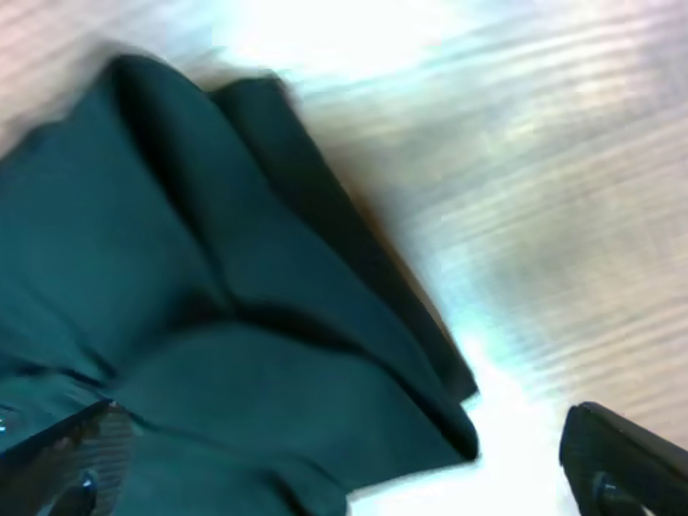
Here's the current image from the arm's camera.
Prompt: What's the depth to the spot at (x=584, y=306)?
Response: About 208 millimetres

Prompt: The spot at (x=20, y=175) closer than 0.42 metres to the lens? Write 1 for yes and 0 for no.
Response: 1

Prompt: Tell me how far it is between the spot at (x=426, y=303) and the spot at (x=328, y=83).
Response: About 102 millimetres

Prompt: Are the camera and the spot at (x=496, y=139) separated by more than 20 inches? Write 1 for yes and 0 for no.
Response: 0

